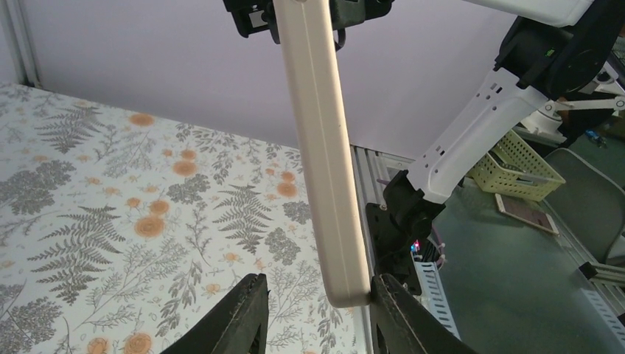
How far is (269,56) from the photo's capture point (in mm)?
677

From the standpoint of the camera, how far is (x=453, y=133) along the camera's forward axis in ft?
1.432

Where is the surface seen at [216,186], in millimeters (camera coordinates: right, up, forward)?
(-178, -18, 583)

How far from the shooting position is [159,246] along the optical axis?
1.505 ft

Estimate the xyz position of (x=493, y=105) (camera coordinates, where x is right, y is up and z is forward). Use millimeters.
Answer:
(223, 88, 393)

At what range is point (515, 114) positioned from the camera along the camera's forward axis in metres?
0.385

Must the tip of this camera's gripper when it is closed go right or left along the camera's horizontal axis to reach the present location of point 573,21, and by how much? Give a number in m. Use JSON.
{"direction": "right", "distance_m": 0.258}

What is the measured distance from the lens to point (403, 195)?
19.29 inches

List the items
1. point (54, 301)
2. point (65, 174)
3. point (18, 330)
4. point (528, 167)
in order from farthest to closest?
point (528, 167) > point (65, 174) > point (54, 301) > point (18, 330)

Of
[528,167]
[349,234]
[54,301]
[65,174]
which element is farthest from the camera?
[528,167]

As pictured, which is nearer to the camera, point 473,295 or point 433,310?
point 433,310

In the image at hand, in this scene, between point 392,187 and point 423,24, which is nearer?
point 392,187

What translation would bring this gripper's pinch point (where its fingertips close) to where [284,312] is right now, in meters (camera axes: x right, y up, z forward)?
(-0.043, -0.153, 0.344)

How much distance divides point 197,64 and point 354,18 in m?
0.586

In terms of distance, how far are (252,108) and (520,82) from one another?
0.543m

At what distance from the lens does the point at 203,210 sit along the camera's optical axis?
532 mm

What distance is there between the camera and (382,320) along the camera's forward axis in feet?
0.260

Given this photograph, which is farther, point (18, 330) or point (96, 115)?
point (96, 115)

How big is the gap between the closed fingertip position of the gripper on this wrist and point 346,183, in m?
0.037

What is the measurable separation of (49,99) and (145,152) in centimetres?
23.9

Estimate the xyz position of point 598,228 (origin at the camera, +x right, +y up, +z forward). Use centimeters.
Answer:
(75.8, -14.1, 84.0)

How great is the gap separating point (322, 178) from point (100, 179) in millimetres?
561

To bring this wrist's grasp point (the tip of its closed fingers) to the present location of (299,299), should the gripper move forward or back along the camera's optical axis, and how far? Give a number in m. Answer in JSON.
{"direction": "forward", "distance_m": 0.366}

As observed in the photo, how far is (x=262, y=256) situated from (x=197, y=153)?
264mm

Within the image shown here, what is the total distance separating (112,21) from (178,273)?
0.523 metres

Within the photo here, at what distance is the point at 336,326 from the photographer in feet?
1.459

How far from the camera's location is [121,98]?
720 mm
